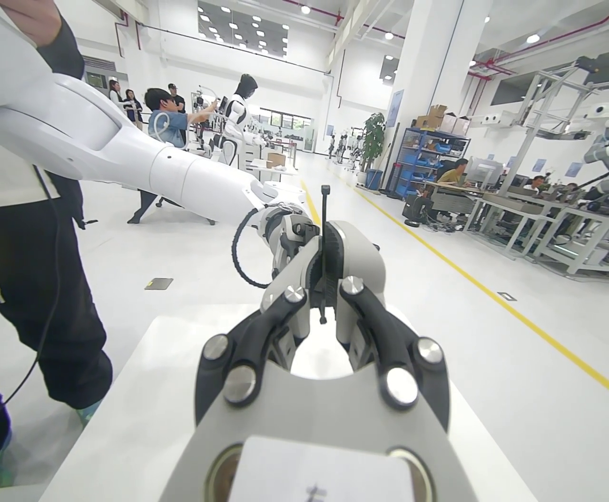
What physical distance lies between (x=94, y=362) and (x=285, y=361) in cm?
99.2

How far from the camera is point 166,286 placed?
1.438m

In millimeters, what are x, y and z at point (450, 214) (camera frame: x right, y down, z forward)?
(2476, -401, 4079)

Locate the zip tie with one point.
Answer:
(325,209)

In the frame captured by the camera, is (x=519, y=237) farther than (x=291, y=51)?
No

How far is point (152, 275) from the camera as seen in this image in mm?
1504

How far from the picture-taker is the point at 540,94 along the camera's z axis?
9.925ft

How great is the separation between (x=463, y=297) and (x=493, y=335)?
1.349 ft

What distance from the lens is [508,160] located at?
427.3 centimetres

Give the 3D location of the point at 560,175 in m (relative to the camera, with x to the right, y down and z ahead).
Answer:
(3.988, -0.996, 3.554)

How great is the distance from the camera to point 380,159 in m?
5.429

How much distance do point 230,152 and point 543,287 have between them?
12.783 ft

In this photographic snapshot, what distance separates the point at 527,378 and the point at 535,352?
328mm

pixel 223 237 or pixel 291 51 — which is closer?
pixel 223 237

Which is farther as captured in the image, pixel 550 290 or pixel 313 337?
pixel 550 290

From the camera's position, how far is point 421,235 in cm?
328.7

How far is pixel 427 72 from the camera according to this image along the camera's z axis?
4.385 m

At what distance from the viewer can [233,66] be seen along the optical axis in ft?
19.986
